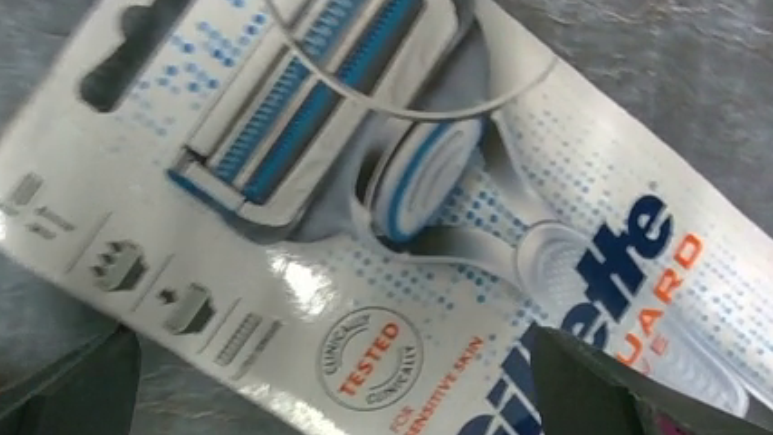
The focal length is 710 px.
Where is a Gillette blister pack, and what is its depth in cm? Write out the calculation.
Location: (359, 265)
Endpoints: (287, 421), (564, 61)
Size in pixels = √((564 - 287)² + (421 - 61)²) = 454 px
True size ≈ 10.2 cm
Distance from the camera = focal length · true size / size in pixels = 710 · 10.2 / 454 = 16.0 cm
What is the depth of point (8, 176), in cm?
13.1
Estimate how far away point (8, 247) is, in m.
0.132
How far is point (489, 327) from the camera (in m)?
0.160
